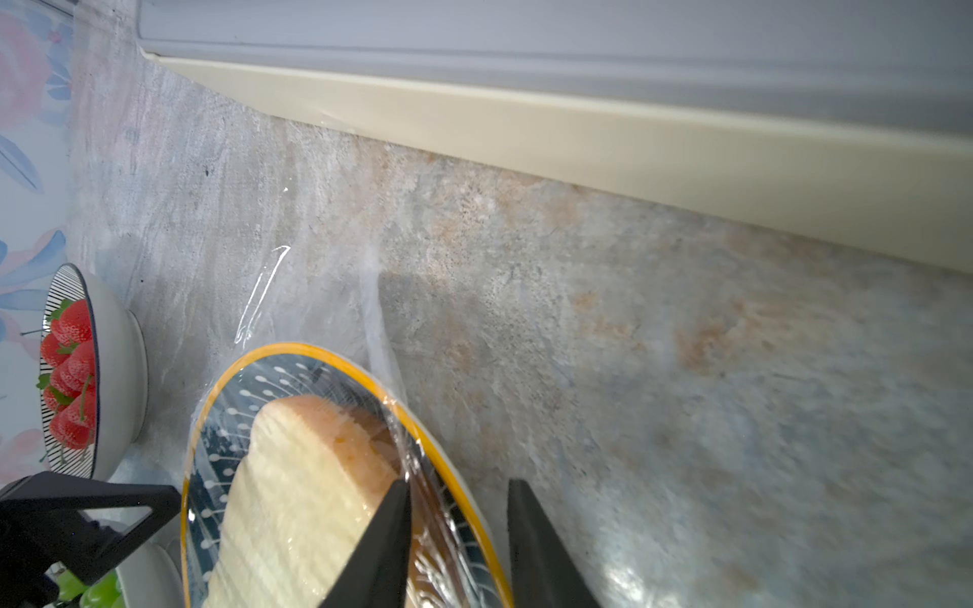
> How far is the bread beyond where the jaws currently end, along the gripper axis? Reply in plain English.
Approx. 0.016 m.
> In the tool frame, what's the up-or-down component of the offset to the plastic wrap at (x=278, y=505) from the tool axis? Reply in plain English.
It's 0.030 m down.
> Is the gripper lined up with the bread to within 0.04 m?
Nope.
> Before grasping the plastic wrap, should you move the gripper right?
Nope.
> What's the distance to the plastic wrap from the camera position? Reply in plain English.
The plastic wrap sits about 0.126 m away.
